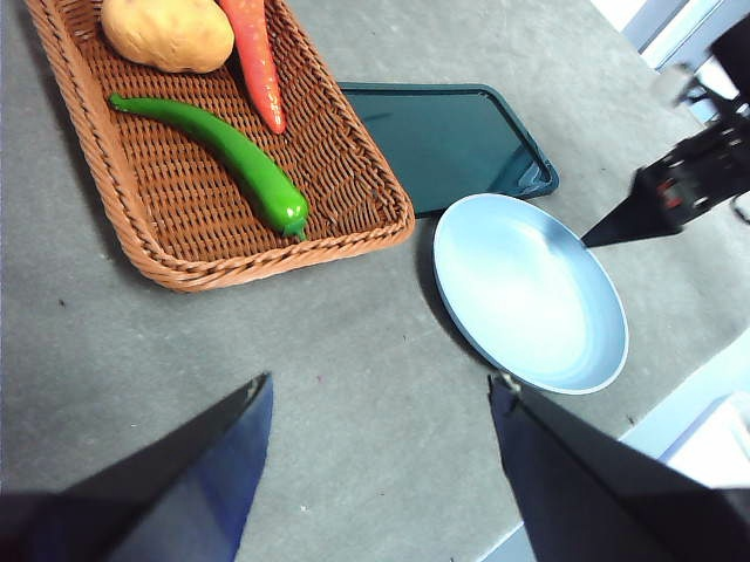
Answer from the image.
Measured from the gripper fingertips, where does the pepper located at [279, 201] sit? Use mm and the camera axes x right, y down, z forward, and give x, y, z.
[-70, -81, 227]
